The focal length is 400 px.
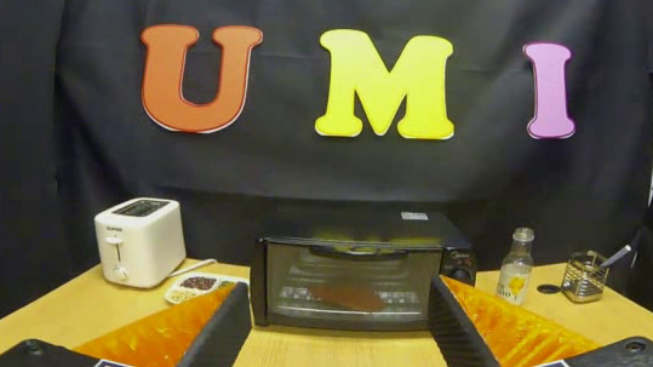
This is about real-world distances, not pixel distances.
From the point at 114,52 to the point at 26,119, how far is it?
28.2 centimetres

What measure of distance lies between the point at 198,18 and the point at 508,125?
0.81 metres

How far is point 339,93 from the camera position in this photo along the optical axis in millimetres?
862

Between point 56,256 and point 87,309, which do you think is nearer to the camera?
point 87,309

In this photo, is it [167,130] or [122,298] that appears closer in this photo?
[122,298]

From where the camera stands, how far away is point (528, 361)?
0.279 feet

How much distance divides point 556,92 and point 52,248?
4.376 ft

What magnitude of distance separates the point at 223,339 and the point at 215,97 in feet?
2.63

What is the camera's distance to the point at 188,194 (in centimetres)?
85.4

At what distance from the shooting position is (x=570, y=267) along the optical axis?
64.0 cm

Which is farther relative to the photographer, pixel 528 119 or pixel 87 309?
pixel 528 119

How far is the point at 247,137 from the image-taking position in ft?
2.80

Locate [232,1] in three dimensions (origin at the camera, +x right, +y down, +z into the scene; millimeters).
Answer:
(-234, -481, 808)

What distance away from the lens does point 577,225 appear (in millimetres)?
907

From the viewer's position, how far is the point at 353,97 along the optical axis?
0.87 m

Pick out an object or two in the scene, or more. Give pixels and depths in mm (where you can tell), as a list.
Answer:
- small clear bottle [515,268]
- white toaster [139,241]: 614 mm
- wire holder [584,275]
- divided snack plate [194,286]: 674 mm
- black electric oven [351,244]: 525 mm

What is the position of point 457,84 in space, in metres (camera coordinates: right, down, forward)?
(0.318, -0.267, 0.870)

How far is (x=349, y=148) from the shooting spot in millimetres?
873
